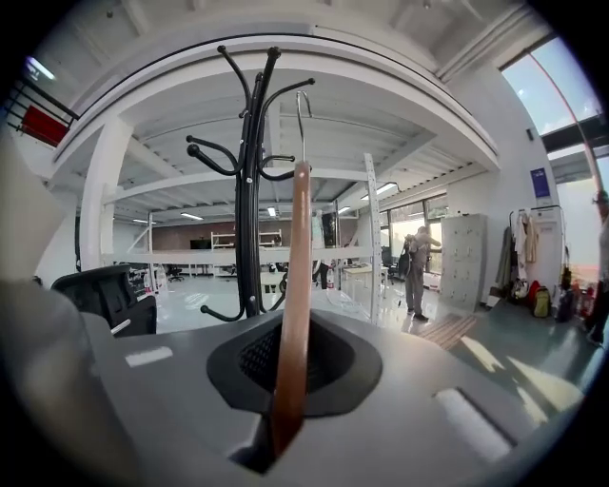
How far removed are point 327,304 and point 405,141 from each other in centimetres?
241.8

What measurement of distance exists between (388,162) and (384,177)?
72.9cm

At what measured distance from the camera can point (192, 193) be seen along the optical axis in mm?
811

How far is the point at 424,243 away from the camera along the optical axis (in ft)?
6.689

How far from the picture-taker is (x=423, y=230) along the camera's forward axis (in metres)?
2.151

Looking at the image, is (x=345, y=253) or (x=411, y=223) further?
(x=411, y=223)

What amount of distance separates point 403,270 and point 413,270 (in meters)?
0.165

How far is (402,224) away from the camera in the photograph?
13.124 ft

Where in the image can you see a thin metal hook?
[302,131]

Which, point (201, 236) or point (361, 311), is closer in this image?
point (361, 311)

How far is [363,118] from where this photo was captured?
4.425 feet

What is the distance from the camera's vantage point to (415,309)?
200.8cm

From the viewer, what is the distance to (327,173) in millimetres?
712

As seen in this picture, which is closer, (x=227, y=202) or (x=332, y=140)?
(x=227, y=202)

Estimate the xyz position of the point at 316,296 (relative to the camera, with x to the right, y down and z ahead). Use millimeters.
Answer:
(102, 483, 1150)

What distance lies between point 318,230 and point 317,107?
4.737 feet

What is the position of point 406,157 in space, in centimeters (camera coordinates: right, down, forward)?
(156.1, -123.3, 174.8)

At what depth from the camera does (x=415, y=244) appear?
208.5 centimetres
